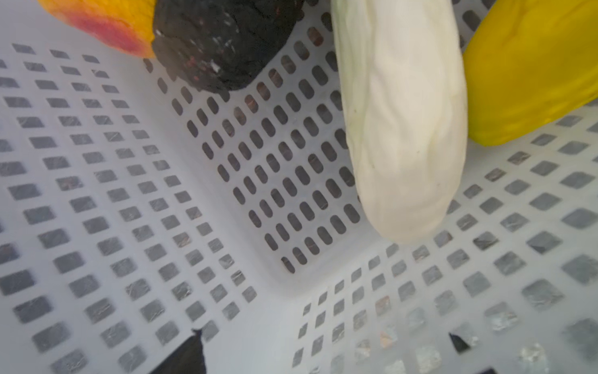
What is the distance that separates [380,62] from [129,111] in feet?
0.51

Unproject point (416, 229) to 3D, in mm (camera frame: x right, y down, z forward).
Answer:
(55, 18, 121)

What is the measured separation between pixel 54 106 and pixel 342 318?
17.7cm

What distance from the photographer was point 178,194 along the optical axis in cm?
17.5

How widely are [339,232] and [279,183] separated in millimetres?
45

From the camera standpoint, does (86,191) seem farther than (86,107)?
No

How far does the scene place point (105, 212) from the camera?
14.0 centimetres

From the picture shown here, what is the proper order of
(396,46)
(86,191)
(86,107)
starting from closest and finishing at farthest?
(396,46), (86,191), (86,107)

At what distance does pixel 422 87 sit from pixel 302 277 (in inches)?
4.77

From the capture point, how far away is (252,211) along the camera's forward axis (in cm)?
17.2

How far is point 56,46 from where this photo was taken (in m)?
0.17

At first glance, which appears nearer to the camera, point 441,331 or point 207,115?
point 441,331

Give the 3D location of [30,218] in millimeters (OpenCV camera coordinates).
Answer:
(-107, 12, 120)

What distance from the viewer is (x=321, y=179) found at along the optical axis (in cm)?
15.7

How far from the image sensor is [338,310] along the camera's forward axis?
144mm

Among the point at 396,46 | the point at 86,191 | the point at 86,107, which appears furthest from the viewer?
the point at 86,107

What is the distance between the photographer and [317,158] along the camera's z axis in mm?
156

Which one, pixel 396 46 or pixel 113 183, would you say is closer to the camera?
pixel 396 46

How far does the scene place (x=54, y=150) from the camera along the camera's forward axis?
138mm

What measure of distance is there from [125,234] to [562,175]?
7.52 inches

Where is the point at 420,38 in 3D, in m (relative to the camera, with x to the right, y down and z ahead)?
(0.040, -0.045, 0.087)

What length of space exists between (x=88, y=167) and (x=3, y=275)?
0.05m

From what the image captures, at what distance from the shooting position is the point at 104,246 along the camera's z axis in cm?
13.2
